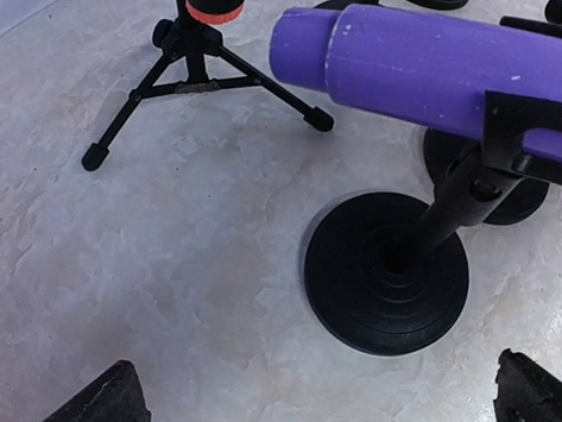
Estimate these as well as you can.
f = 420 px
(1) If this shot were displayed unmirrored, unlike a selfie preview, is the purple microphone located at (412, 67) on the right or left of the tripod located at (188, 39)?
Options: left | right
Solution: right
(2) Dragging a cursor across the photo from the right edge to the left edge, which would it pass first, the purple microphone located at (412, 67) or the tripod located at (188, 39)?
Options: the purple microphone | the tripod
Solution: the purple microphone
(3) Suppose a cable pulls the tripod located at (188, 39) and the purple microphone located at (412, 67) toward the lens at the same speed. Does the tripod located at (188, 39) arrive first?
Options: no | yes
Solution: no
